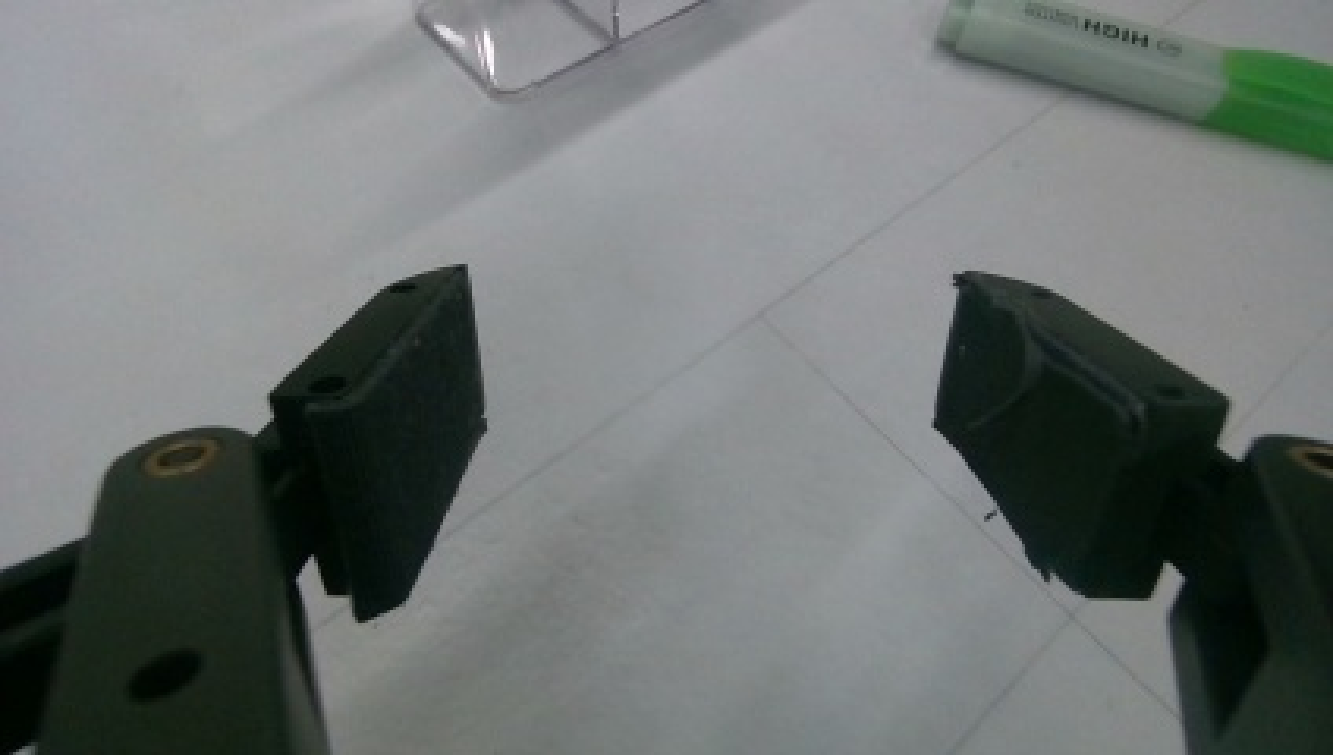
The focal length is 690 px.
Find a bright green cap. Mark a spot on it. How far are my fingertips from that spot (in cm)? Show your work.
Where the fingertips would meet: pixel (696, 348), depth ≈ 10.8 cm
Bright green cap: pixel (1274, 108), depth ≈ 19.6 cm
Forward = object depth - fingertip depth = 19.6 - 10.8 = 8.8 cm
Right of the fingertips ≈ 17.1 cm
Down from the fingertips ≈ -7.3 cm
Distance = sqrt(forward^2 + right^2 + down^2) = sqrt(8.8^2 + 17.1^2 + (-7.3)^2) = 20.6 cm
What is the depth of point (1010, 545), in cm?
14.3
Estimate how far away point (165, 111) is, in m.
0.199
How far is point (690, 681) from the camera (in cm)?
12.9
